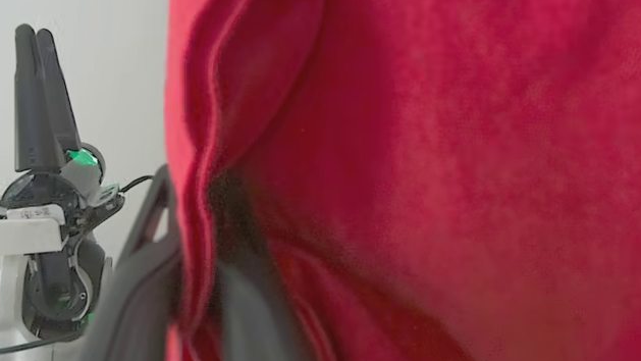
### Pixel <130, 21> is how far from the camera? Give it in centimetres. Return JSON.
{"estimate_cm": 75.8}

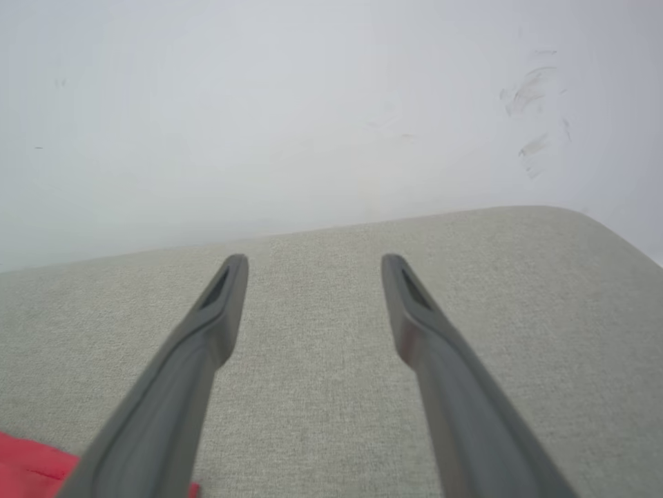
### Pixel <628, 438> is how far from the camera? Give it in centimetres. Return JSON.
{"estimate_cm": 20.7}

